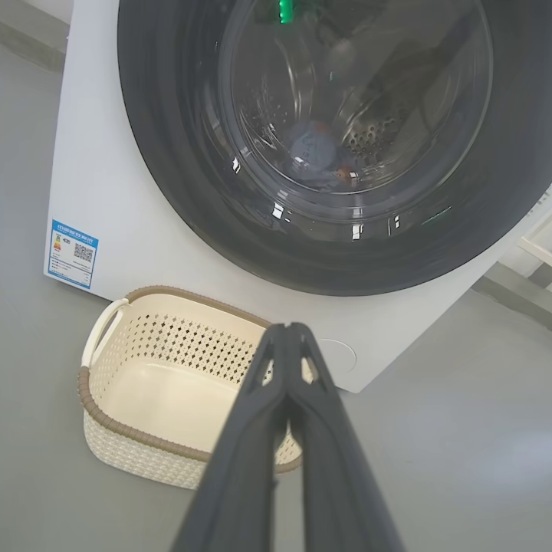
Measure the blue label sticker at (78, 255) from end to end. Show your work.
Real size: about 7.0 cm
Opposite edges: (49, 250), (95, 259)
Apparent size = sqrt((95 - 49)^2 + (259 - 250)^2) = 47 px
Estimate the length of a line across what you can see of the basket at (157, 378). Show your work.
Real size: about 22.6 cm
Opposite edges: (117, 468), (195, 294)
Apparent size = sqrt((195 - 117)^2 + (468 - 294)^2) = 191 px
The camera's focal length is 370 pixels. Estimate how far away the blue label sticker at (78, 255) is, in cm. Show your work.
Depth = focal length * real size / apparent size = 370 * 7.0 / 47 = 55.1 cm
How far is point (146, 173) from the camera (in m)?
0.456
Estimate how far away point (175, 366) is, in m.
0.576
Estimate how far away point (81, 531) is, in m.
0.380
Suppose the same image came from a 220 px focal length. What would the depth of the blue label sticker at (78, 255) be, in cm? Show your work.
Depth = focal length * real size / apparent size = 220 * 7.0 / 47 = 32.8 cm
